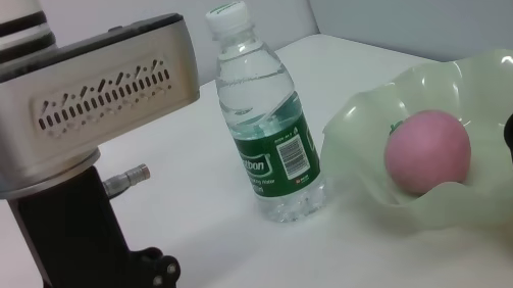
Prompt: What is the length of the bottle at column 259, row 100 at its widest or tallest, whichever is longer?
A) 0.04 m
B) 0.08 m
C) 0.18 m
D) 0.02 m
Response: C)

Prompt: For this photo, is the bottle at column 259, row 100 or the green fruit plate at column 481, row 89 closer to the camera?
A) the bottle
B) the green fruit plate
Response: A)

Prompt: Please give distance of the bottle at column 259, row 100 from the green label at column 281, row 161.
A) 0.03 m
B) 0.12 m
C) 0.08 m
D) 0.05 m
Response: D)

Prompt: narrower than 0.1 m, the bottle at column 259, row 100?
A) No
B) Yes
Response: B)

